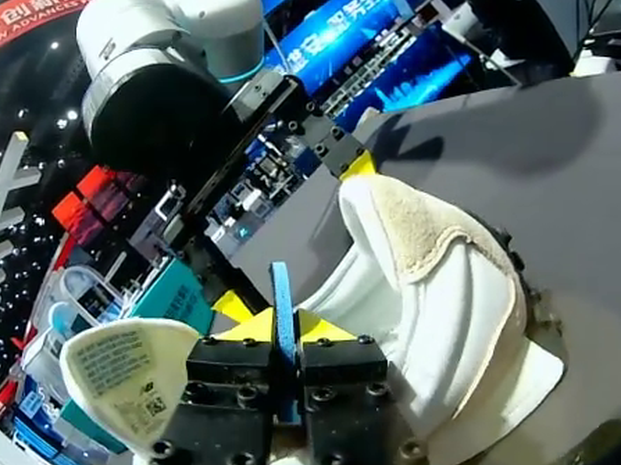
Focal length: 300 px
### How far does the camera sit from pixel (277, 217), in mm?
approximately 802 millimeters

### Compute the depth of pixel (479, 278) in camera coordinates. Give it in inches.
approximately 3.0 inches

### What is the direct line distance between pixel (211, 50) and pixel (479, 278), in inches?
approximately 12.3 inches

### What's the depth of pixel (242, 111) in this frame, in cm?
approximately 15.2 centimeters

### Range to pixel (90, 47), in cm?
approximately 16.6 centimeters

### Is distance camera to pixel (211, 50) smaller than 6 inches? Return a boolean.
false

